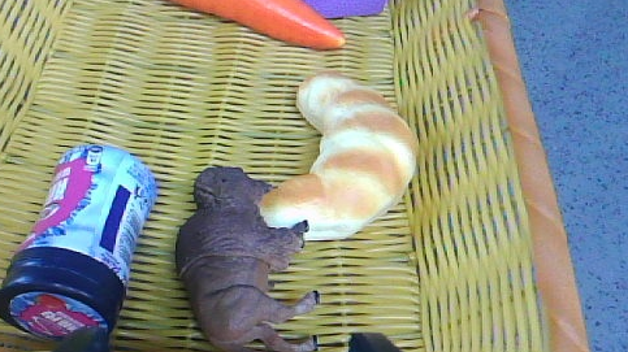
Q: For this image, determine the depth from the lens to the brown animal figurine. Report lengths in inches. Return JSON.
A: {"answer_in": 11.0}
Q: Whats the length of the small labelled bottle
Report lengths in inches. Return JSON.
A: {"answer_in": 3.5}
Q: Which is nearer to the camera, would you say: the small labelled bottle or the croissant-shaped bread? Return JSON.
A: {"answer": "small labelled bottle"}
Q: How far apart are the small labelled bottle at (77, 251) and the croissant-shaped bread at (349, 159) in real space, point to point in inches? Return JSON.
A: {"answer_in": 5.4}
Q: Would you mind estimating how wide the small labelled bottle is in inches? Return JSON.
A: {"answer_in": 1.7}
